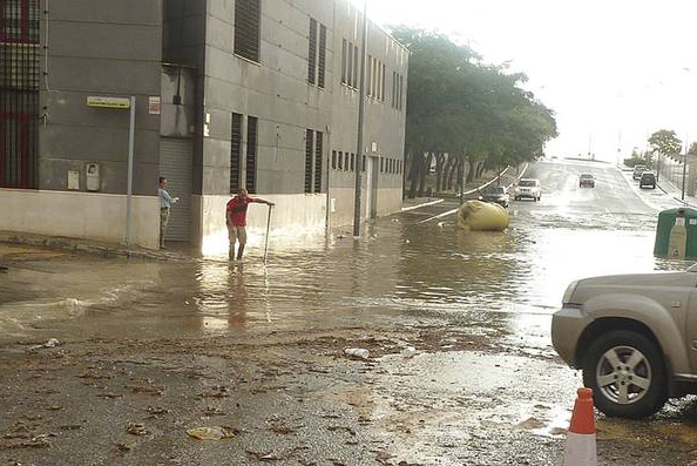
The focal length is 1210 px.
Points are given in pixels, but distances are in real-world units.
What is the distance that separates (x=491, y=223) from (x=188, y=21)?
18.5 meters

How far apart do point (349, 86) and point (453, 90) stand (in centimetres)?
3025

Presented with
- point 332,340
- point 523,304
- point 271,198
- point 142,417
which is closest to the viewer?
point 142,417

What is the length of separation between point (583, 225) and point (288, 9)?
2305 centimetres

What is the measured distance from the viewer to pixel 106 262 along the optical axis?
25228 mm

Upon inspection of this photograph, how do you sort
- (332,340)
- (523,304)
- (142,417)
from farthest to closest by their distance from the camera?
(523,304), (332,340), (142,417)

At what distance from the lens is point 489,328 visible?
15107 mm

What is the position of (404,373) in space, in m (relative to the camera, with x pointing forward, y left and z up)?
(11.08, -0.51, -1.29)

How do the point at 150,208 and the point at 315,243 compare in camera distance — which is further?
the point at 315,243

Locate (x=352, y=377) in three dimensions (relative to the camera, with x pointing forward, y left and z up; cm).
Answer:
(1085, -4, -129)

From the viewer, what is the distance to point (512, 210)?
75122 mm

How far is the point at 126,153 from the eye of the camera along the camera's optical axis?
28.7 metres

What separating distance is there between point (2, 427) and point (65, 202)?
68.2 feet

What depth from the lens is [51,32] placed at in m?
28.8

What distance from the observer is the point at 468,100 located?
8048 centimetres

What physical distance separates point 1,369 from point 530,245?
28.3 metres

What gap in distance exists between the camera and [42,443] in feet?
25.8

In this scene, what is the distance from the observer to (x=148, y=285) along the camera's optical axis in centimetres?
2051

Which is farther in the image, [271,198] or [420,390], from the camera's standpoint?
[271,198]

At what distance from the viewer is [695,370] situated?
8.57m

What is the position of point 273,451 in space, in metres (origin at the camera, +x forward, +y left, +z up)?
(7.72, 0.47, -1.38)

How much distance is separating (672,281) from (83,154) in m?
21.7
